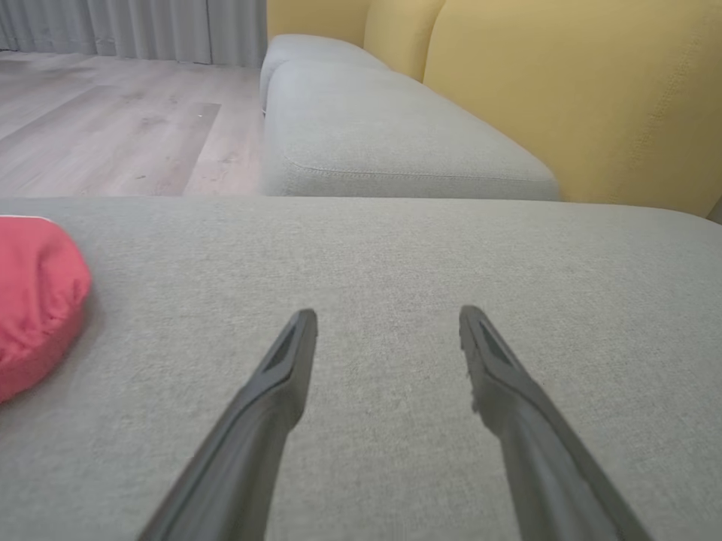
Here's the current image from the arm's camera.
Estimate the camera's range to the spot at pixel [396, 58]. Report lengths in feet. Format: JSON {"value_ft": 6}
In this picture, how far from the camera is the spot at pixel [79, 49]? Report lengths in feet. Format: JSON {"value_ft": 10}
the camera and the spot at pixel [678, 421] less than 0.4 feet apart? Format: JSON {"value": false}
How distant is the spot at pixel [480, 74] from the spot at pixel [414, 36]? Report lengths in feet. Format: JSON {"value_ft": 2}
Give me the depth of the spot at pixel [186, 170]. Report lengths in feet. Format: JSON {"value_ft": 4}
